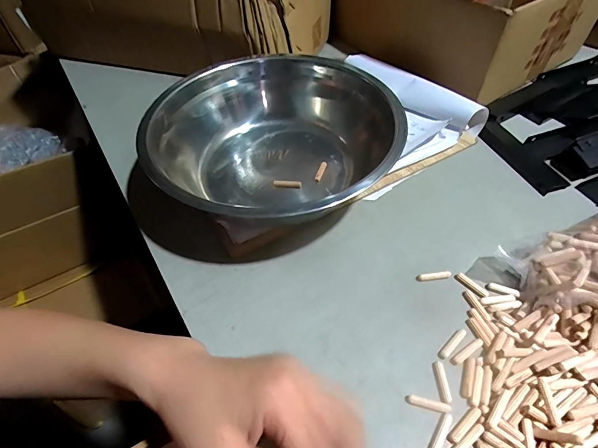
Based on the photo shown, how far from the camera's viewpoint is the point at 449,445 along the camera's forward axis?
0.242 m

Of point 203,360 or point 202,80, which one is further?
point 202,80

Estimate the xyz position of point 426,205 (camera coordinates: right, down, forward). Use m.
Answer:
(0.132, -0.019, 0.372)

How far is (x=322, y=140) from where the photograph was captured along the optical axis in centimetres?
42.5

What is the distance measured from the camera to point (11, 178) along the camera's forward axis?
699 mm

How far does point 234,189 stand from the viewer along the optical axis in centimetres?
38.2

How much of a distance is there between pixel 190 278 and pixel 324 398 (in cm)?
17.4

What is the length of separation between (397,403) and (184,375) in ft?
0.498

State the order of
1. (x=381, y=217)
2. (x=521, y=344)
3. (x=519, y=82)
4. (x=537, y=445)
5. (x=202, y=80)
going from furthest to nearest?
(x=519, y=82)
(x=202, y=80)
(x=381, y=217)
(x=521, y=344)
(x=537, y=445)

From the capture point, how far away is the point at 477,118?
1.399 ft

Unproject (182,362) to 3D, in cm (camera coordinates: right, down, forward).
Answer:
(-7.9, 9.4, 24.3)

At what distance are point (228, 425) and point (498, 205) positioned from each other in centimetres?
32.8

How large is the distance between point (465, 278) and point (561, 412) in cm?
11.3

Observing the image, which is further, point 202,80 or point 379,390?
point 202,80

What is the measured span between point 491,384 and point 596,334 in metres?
0.083

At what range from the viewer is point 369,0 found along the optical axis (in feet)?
1.678

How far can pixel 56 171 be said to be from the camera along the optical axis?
28.28 inches

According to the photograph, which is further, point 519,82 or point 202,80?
point 519,82

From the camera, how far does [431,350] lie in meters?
0.282

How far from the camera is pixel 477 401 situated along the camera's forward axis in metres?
0.256

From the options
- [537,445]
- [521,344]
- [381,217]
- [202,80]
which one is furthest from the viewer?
[202,80]

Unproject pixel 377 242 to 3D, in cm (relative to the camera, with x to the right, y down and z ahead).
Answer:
(7.5, 1.8, 34.1)

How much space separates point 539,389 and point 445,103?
315 mm
